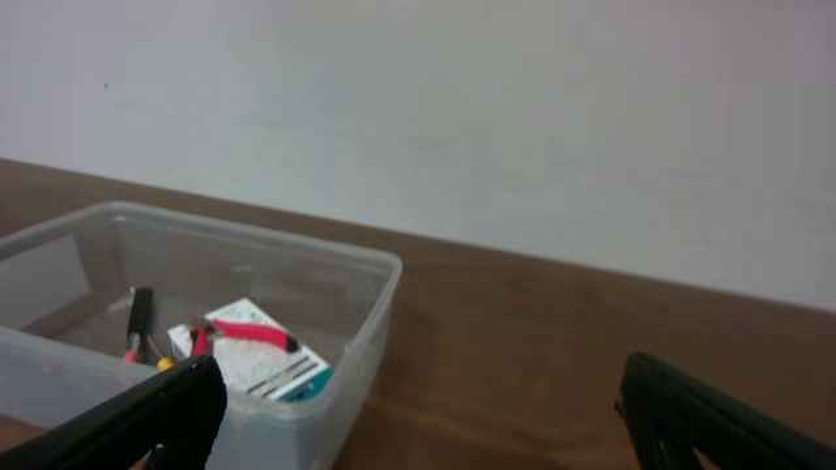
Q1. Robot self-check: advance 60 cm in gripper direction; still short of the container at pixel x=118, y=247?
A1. no

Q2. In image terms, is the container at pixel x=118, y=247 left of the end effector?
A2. yes

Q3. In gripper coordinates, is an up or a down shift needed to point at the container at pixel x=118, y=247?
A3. down

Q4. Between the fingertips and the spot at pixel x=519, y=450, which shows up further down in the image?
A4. the spot at pixel x=519, y=450

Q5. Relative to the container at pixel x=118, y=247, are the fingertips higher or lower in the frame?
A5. lower

